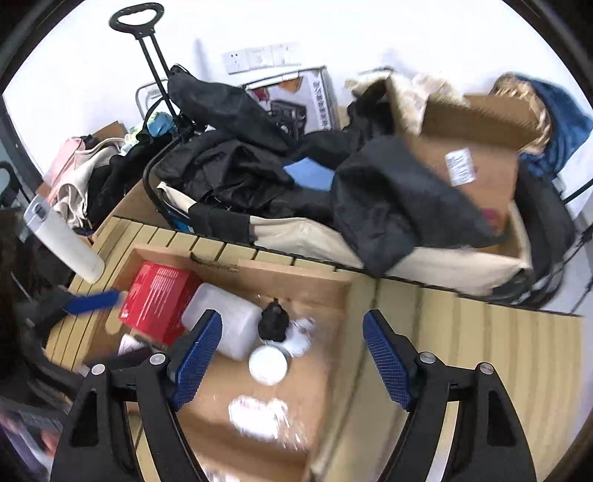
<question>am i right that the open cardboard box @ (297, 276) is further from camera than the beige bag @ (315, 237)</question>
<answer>No</answer>
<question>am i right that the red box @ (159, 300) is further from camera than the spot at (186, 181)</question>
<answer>No</answer>
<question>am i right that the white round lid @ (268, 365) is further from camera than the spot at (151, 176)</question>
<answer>No</answer>
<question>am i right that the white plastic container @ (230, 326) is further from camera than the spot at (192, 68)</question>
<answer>No</answer>
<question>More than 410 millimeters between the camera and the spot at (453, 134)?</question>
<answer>No</answer>
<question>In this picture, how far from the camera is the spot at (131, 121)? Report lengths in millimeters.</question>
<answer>About 763 millimeters.</answer>
